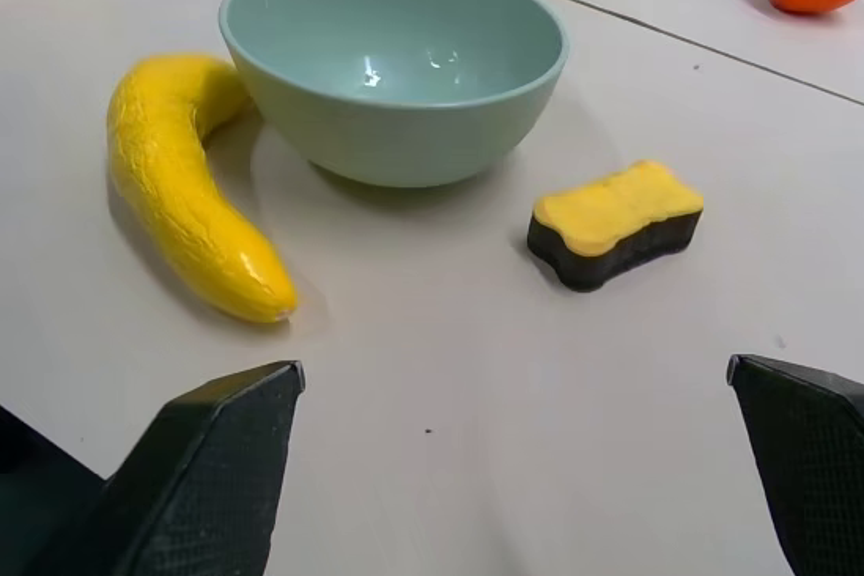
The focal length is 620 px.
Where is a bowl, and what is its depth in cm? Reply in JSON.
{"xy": [402, 79], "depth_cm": 28.9}
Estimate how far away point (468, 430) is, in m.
0.196
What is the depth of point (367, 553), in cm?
16.7
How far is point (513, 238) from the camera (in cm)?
25.7
